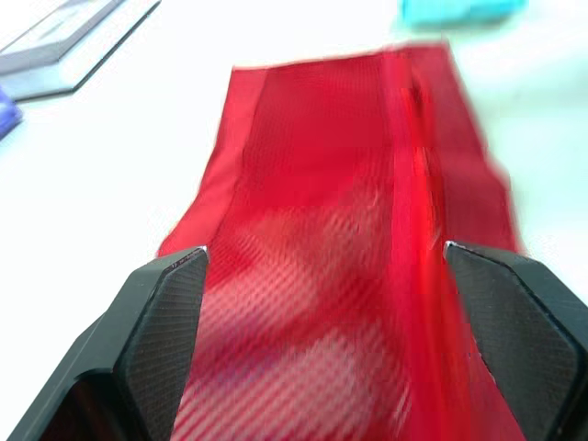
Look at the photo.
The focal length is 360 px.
the surface at 81,54 z distance from camera (inches): 17
the surface at 446,211 minus the surface at 116,299 depth (inches): 4
the surface at 548,15 distance from viewpoint (inches): 11
which farther the surface at 367,115 vs the surface at 187,323: surface at 367,115
the surface at 292,108 depth value (inches): 10
